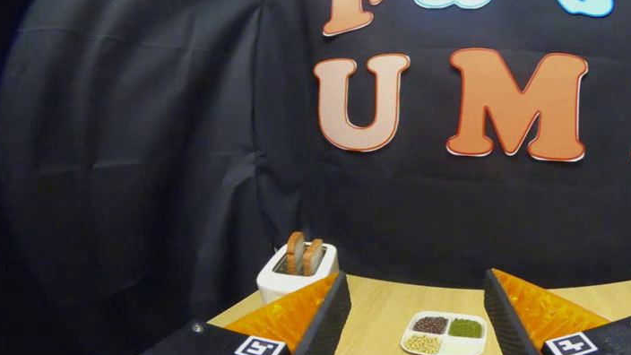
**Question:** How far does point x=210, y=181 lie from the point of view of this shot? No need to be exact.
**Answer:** About 37 inches.

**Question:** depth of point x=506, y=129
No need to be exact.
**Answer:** About 23 inches.

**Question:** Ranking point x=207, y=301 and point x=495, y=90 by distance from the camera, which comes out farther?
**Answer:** Point x=207, y=301.

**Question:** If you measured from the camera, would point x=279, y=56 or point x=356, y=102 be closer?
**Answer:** Point x=356, y=102.

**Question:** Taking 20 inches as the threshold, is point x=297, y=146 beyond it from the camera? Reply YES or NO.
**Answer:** YES.

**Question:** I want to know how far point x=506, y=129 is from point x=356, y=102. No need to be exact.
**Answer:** About 17 inches.

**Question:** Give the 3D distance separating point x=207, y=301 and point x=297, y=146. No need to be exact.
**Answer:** About 28 inches.

